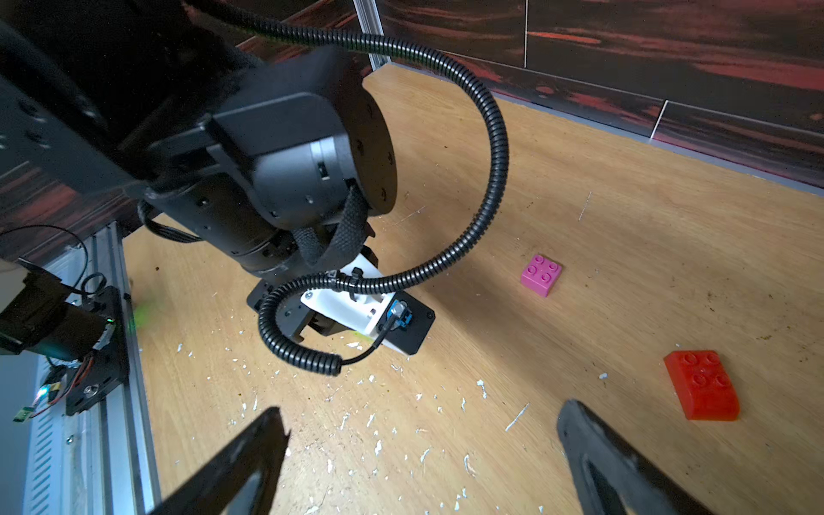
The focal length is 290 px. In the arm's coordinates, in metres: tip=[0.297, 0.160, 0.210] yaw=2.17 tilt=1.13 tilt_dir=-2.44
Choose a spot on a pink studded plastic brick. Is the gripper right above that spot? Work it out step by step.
Pink studded plastic brick: pixel (542, 272)
Spot straight below the gripper: (462, 465)
Gap right in the image: about 0.103 m
Gap up in the image: about 0.161 m
Image right, in the arm's axes = (cos(yaw), sin(yaw)) = (cos(2.17), sin(2.17)) = (-0.564, 0.826)
Image up, in the arm's axes = (-sin(yaw), cos(yaw)) = (-0.826, -0.564)
Move = gap right * image right + gap up * image up = 0.103 * (-0.564, 0.826) + 0.161 * (-0.826, -0.564) = (-0.191, -0.006) m
New position = tip + move = (0.297, 0.160) + (-0.191, -0.006) = (0.106, 0.154) m
Distance to move = sqrt((-0.191)^2 + (-0.006)^2) = 0.191 m
Lined up (within 0.02 m)? 0.191 >= 0.02, so no
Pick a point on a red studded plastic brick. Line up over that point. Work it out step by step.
Red studded plastic brick: pixel (702, 383)
Spot straight below the gripper: (462, 465)
Gap right in the image: about 0.196 m
Gap up in the image: about 0.048 m
Image right, in the arm's axes = (cos(yaw), sin(yaw)) = (cos(2.17), sin(2.17)) = (-0.564, 0.826)
Image up, in the arm's axes = (-sin(yaw), cos(yaw)) = (-0.826, -0.564)
Move = gap right * image right + gap up * image up = 0.196 * (-0.564, 0.826) + 0.048 * (-0.826, -0.564) = (-0.150, 0.135) m
New position = tip + move = (0.297, 0.160) + (-0.150, 0.135) = (0.147, 0.295) m
Distance to move = sqrt((-0.150)^2 + 0.135^2) = 0.202 m
Lined up before the move (within 0.02 m)? 0.202 >= 0.02, so no
